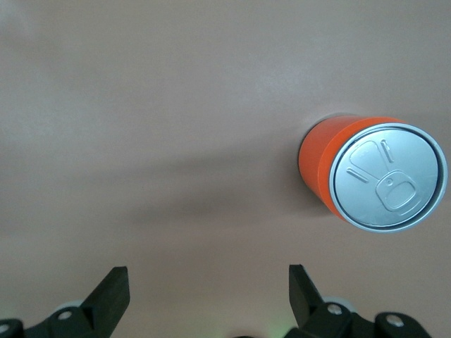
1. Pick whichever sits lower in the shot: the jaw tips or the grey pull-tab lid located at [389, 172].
The jaw tips are lower in the shot.
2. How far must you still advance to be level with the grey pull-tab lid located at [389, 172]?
That'd be 22.9 cm.
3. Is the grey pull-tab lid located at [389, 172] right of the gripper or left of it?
The answer is right.
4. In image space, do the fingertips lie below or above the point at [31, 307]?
The fingertips appear above the point at [31, 307] in the image.
